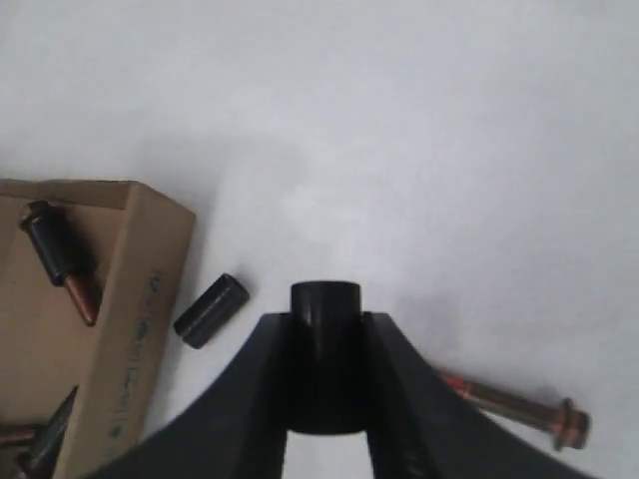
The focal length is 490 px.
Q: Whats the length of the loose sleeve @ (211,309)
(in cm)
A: It's about 3.7cm long.
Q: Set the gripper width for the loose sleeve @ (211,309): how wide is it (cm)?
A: 1.8cm
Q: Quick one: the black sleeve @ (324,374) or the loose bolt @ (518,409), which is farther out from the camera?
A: The loose bolt is deeper.
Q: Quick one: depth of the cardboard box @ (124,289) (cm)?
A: Estimated at 20.9cm.
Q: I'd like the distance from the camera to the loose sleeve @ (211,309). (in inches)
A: Depth: 9.0in.
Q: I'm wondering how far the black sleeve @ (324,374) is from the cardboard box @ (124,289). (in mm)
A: Around 133mm, point to point.
